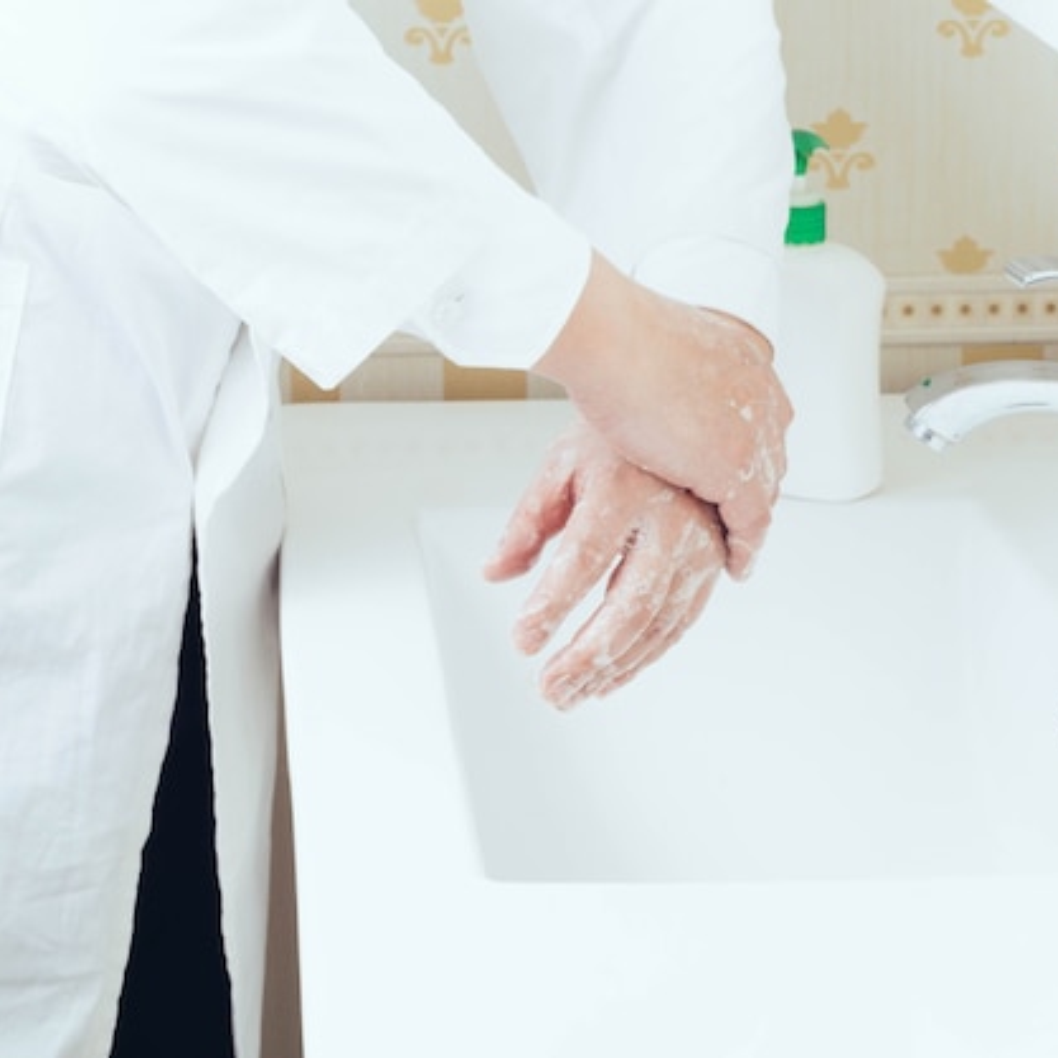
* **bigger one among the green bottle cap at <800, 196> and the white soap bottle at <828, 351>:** The white soap bottle
